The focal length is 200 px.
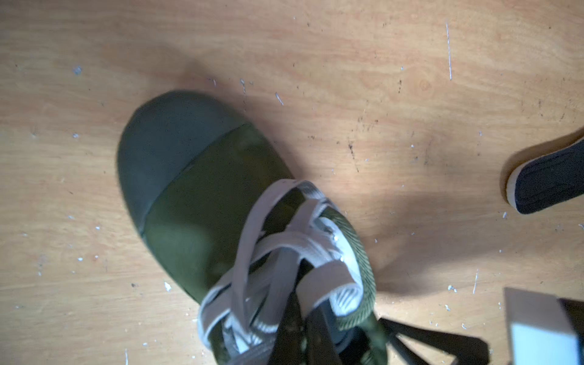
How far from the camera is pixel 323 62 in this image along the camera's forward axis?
18.1 centimetres

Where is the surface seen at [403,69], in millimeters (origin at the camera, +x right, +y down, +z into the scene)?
(105, -106, 202)

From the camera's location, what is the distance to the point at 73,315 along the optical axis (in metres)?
0.157

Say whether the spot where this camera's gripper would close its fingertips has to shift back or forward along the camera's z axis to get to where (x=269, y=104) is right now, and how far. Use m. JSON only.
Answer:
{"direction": "forward", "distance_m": 0.079}

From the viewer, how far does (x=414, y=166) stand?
0.219m

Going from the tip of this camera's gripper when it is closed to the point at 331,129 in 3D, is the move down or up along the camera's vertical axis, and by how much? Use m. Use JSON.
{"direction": "up", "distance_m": 0.098}

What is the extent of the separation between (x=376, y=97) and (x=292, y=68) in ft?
0.279

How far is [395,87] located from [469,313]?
0.294 m

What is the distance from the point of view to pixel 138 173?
0.127m

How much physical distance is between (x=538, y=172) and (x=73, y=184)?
0.473m

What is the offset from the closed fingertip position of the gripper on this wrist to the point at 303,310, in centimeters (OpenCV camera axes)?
(0.2, -0.6, -1.7)

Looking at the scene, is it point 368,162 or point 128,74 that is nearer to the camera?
point 128,74

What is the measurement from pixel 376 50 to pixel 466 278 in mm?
281

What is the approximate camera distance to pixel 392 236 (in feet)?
0.734

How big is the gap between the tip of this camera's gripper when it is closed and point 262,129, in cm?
12.7

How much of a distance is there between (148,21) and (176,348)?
0.248 metres

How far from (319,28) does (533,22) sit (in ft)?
0.874

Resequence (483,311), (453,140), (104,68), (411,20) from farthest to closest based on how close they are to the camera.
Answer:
(483,311), (453,140), (411,20), (104,68)

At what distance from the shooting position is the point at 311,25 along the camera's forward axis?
0.572ft

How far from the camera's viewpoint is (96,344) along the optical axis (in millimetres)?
164

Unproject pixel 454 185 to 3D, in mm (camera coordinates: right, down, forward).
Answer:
(181, 2, 237)

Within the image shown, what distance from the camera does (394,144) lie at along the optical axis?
210 millimetres

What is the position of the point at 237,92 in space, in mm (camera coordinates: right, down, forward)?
(-49, -70, 166)

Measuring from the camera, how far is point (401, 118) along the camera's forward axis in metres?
0.208

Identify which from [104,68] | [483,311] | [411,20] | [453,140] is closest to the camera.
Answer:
[104,68]

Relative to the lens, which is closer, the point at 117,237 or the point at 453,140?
the point at 117,237

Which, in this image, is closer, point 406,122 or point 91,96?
point 91,96
